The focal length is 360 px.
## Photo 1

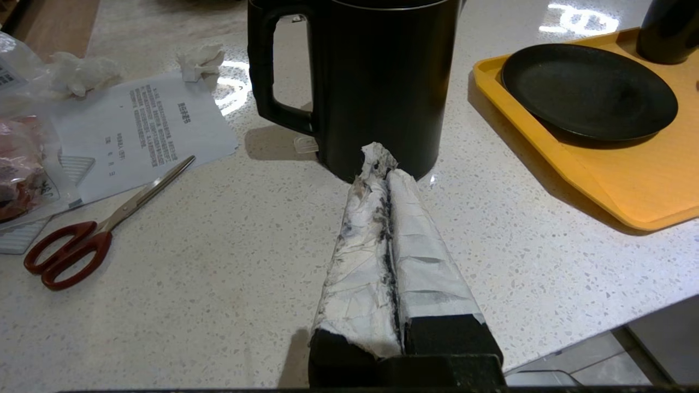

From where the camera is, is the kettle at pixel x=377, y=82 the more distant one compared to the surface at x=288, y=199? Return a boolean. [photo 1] false
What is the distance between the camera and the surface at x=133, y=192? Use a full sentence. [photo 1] The distance between the camera and the surface at x=133, y=192 comes out to 377 millimetres.
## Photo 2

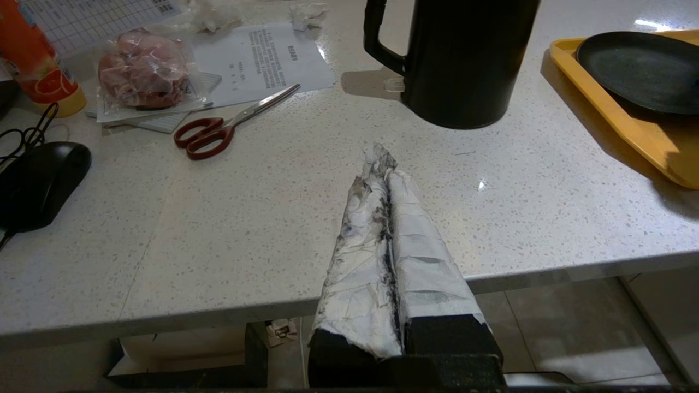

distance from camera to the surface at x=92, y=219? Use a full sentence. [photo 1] The camera depth at the surface at x=92, y=219 is 358 millimetres.
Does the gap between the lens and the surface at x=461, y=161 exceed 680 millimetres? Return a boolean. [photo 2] false
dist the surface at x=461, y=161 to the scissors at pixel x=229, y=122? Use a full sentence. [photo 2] The surface at x=461, y=161 and the scissors at pixel x=229, y=122 sit about 282 millimetres from each other.
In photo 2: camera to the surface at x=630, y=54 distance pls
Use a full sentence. Seen from the camera, the surface at x=630, y=54 lies at a depth of 516 millimetres.
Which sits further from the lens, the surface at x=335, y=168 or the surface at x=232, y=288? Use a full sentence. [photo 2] When the surface at x=232, y=288 and the surface at x=335, y=168 are compared by camera distance, the farther is the surface at x=335, y=168.
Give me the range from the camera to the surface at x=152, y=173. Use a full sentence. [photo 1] The surface at x=152, y=173 is at a depth of 392 millimetres.
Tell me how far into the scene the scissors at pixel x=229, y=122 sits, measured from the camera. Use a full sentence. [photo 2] Looking through the camera, the scissors at pixel x=229, y=122 are about 439 millimetres away.
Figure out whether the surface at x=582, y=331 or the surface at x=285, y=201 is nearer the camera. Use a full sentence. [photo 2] Between the surface at x=285, y=201 and the surface at x=582, y=331, the one that comes first in depth is the surface at x=285, y=201.
